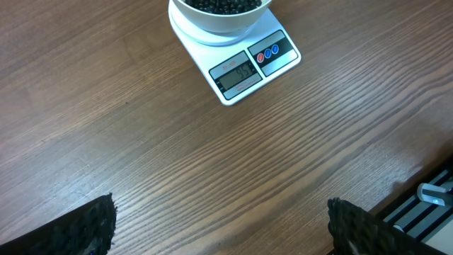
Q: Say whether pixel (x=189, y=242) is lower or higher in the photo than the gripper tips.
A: lower
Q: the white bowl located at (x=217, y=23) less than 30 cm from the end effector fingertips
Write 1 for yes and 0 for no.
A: 1
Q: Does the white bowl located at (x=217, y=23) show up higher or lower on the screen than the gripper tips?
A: higher
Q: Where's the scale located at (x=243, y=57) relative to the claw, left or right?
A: right
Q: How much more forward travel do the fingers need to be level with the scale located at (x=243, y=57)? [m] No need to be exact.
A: 0.30 m
